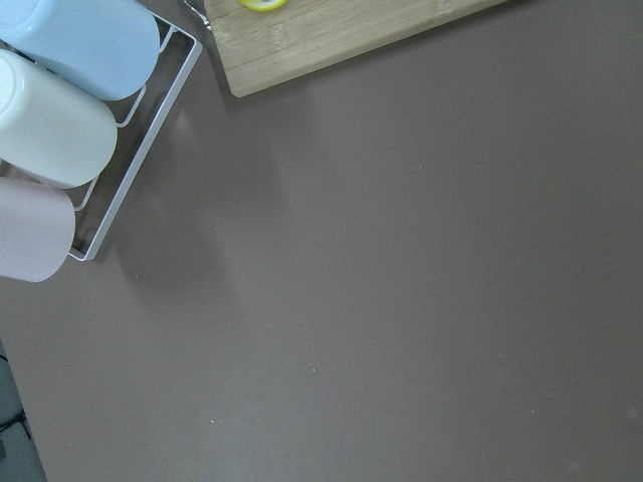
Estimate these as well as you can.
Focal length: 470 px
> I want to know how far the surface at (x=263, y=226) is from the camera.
41.7 cm from the camera.
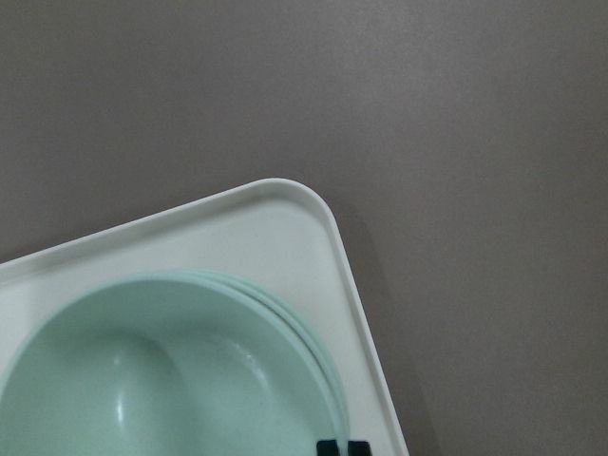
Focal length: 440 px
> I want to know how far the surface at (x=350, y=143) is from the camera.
24.4 cm from the camera.
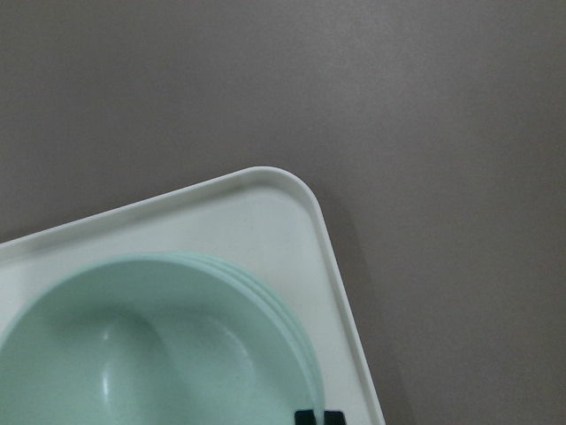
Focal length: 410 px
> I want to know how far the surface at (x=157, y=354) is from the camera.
21.5 cm from the camera.
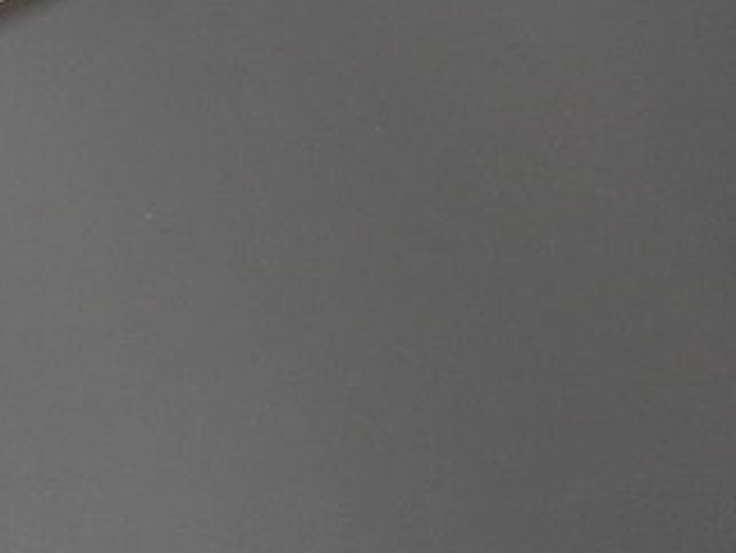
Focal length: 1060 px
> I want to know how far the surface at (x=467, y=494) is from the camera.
43.1 cm from the camera.
